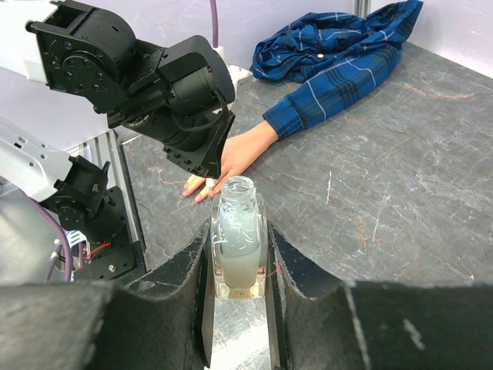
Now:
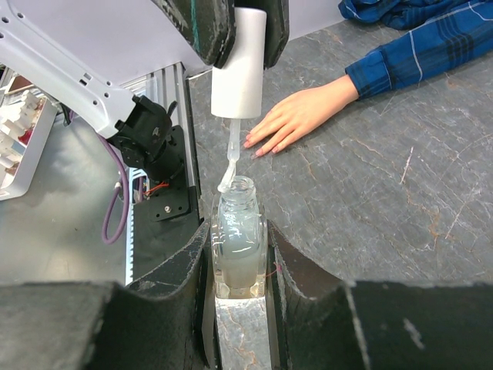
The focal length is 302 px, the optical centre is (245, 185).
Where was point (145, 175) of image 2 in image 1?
[84, 239]
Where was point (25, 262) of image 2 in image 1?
out of view
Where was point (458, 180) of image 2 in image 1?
[371, 192]
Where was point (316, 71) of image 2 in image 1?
[240, 122]
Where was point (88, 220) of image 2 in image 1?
hidden
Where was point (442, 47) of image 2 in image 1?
[334, 91]
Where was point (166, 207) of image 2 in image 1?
[110, 266]
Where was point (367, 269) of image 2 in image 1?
hidden
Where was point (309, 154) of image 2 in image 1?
hidden
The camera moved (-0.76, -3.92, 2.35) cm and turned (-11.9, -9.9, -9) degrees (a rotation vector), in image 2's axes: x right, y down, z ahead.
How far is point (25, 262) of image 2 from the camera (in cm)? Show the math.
Same point in image 1: out of view, so can't triangulate
Estimated depth ≈ 53.1 cm
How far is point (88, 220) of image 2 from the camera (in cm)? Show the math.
Same point in image 1: hidden, so can't triangulate
Estimated depth ≈ 53.9 cm
